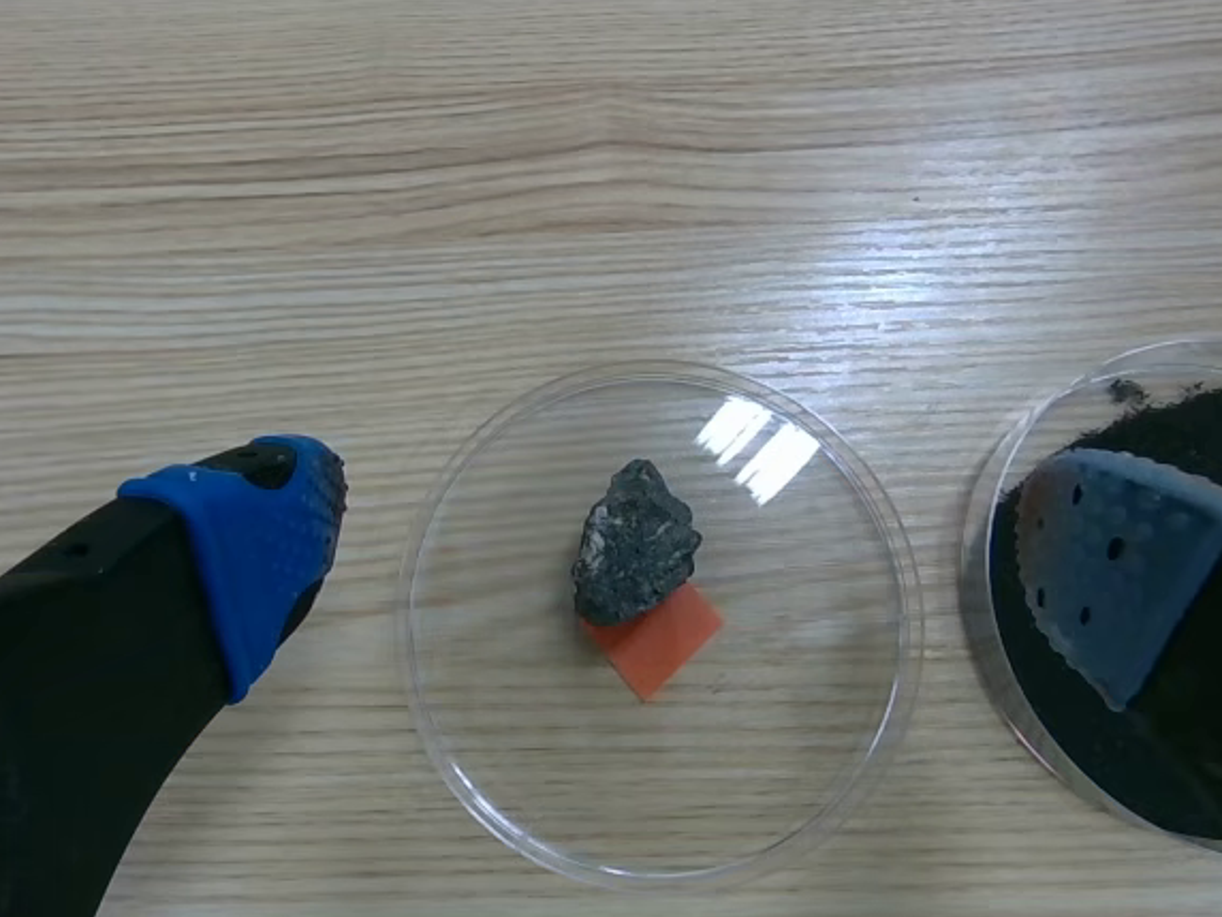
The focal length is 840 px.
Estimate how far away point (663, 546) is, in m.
0.148
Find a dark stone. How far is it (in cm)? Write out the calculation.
Position in the image: (637, 541)
Endpoints: (575, 603), (679, 499)
Size in pixels = sqrt((679 - 575)^2 + (603 - 499)^2) = 147 px
True size ≈ 2.7 cm
Depth = focal length * true size / size in pixels = 840 * 2.7 / 147 = 15.4 cm
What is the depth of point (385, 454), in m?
0.170
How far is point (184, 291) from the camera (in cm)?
17.7
